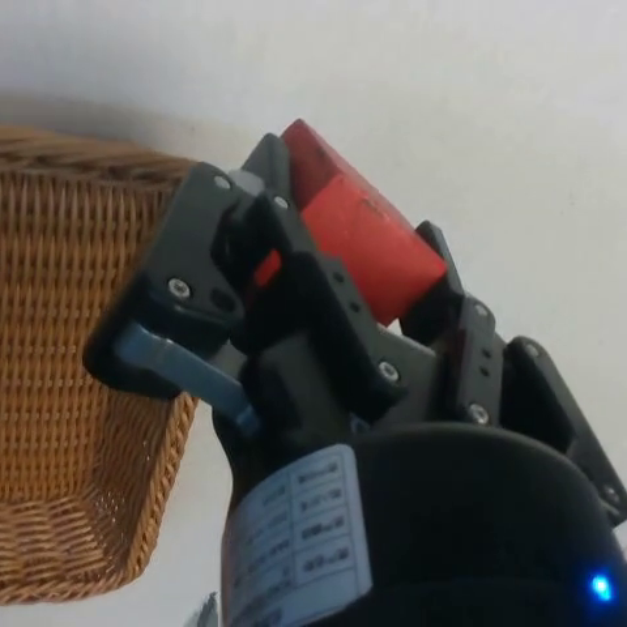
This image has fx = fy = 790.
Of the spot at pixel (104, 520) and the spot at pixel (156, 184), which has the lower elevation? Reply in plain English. The one that's lower is the spot at pixel (104, 520).
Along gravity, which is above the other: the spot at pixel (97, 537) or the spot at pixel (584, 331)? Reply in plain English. The one that's higher is the spot at pixel (97, 537).
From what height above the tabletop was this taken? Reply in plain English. The lens's height over the tabletop is 33.0 cm.
